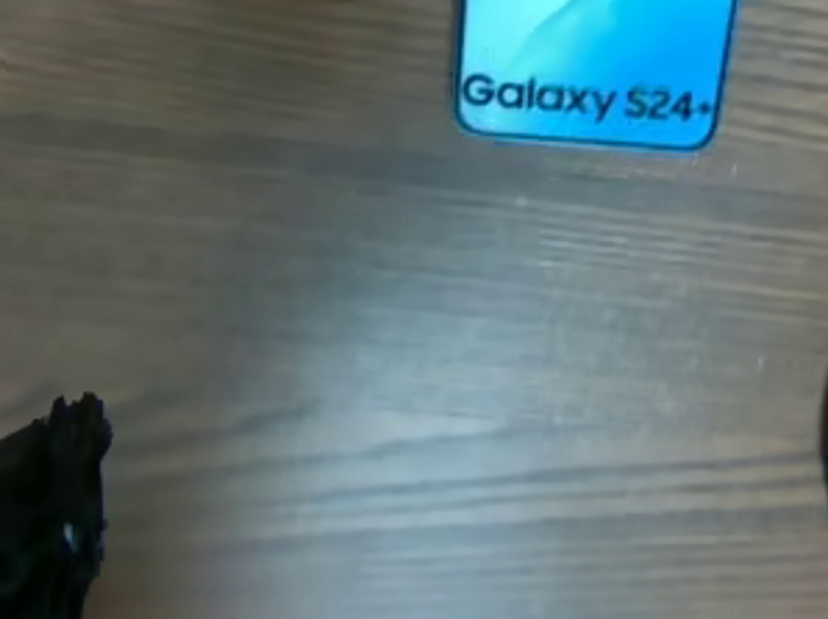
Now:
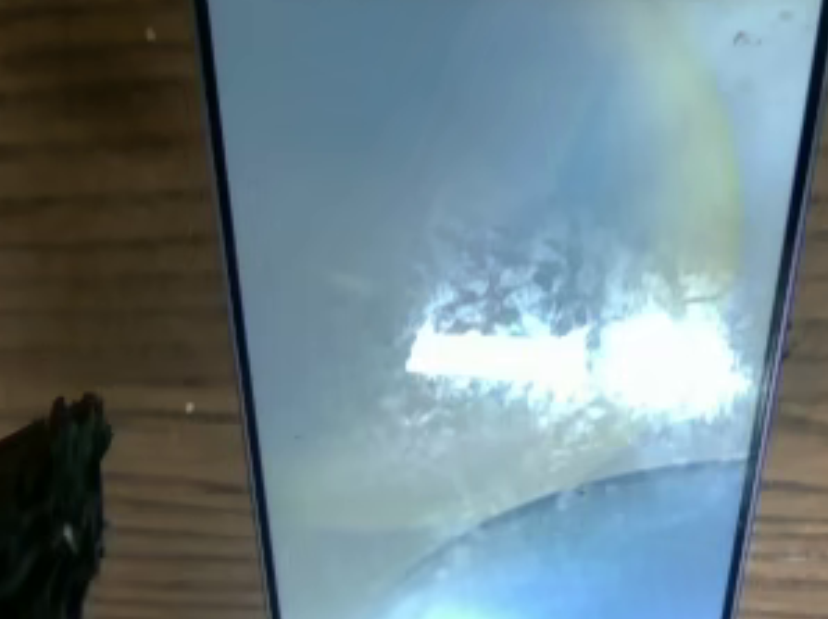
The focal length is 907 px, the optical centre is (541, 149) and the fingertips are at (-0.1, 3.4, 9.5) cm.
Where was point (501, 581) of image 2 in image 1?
[595, 34]
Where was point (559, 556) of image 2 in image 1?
[631, 16]
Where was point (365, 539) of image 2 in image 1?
out of view
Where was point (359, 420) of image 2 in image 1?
out of view
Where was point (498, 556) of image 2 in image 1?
[595, 14]
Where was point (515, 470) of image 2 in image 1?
out of view
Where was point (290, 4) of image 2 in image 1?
out of view
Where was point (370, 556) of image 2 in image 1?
[523, 11]
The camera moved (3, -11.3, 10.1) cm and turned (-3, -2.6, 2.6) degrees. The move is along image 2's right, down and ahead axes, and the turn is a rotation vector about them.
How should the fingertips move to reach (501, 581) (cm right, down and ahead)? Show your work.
In image 1: (595, 34)
Lens distortion: small
Without the rotation = (595, 34) rotated by (3, 2.6, -2.6) degrees = (631, -18)
Parallax in y = -18 − 581 = -599 px
Pixels from centre = -18 − 149 = -167 px
Depth = (focal length × move down − pixels from centre × move ahead) ÷ parallax = (907 × (-11.3) − (-167) × 10.1) ÷ (-599) = (-10249.1 − (-1686.7)) ÷ (-599) = -8562.4 ÷ (-599) = 14.3 cm
Right of the camera = (x − centre x) × depth ÷ focal length = (501 − 541) × 14.3 ÷ 907 = -0.6 cm
Down from the camera = (y − centre y) × depth ÷ focal length = (581 − 149) × 14.3 ÷ 907 = 6.8 cm
Offset = (right, down, depth) − fingertips = (-0.6, 6.8, 14.3) − (-0.1, 3.4, 9.5) = (-0.5, 3.4, 4.8) cm
Between the fingers? no
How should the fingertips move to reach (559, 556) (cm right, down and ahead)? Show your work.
In image 1: (631, 16)
Lens distortion: small
Without the rotation = (631, 16) rotated by (3, 2.6, -2.6) degrees = (666, -39)
Parallax in y = -39 − 556 = -595 px
Pixels from centre = -39 − 149 = -188 px
Depth = (focal length × move down − pixels from centre × move ahead) ÷ parallax = (907 × (-11.3) − (-188) × 10.1) ÷ (-595) = (-10249.1 − (-1898.8)) ÷ (-595) = -8350.3 ÷ (-595) = 14.0 cm
Right of the camera = (x − centre x) × depth ÷ focal length = (559 − 541) × 14.0 ÷ 907 = 0.3 cm
Down from the camera = (y − centre y) × depth ÷ focal length = (556 − 149) × 14.0 ÷ 907 = 6.3 cm
Offset = (right, down, depth) − fingertips = (0.3, 6.3, 14.0) − (-0.1, 3.4, 9.5) = (0.4, 2.9, 4.5) cm
Between the fingers? no
